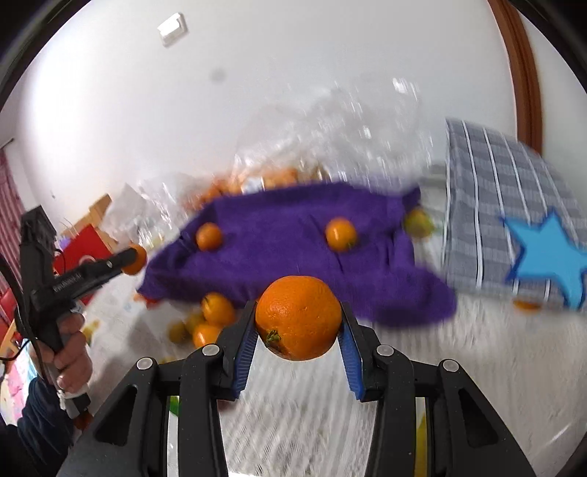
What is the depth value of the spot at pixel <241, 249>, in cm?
31 centimeters

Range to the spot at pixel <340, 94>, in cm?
39 centimeters

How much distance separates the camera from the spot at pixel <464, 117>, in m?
0.33 meters

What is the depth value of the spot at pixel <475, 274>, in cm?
15 centimeters

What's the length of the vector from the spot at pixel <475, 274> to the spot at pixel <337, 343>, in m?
0.13 meters

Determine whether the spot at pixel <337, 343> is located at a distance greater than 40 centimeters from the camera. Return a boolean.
False

